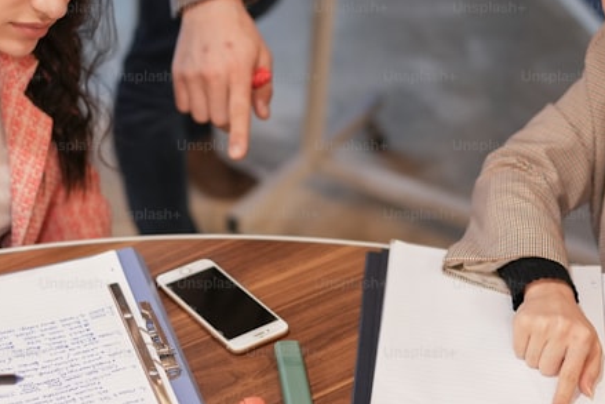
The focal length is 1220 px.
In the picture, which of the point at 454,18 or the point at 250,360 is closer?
the point at 250,360

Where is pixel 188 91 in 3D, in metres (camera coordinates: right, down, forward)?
(-0.14, -0.14, 1.49)

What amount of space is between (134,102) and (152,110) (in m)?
0.04

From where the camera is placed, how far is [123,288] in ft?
4.08

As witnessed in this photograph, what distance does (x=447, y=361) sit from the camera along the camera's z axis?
1180 mm

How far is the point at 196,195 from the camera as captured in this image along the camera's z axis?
110 inches

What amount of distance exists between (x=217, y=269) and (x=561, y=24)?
2.54m

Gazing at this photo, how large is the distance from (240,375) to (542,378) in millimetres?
287

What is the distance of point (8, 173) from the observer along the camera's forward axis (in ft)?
4.98

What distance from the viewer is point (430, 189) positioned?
8.87 ft

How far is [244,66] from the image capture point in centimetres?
147

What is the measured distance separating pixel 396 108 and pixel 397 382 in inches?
81.2

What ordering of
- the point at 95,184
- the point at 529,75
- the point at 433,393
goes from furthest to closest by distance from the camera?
the point at 529,75
the point at 95,184
the point at 433,393

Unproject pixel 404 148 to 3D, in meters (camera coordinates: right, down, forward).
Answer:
(0.25, -0.13, 3.01)

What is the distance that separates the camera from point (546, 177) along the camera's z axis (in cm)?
141

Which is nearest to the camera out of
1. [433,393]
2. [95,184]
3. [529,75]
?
[433,393]

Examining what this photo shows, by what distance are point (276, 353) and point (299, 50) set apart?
2256 mm

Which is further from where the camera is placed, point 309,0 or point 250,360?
point 309,0

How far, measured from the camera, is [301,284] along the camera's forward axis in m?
1.29

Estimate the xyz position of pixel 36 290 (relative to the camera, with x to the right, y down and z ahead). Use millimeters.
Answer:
(-270, 89, 1233)

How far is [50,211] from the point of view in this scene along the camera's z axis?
1572mm

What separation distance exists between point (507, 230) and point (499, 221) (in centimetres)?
2
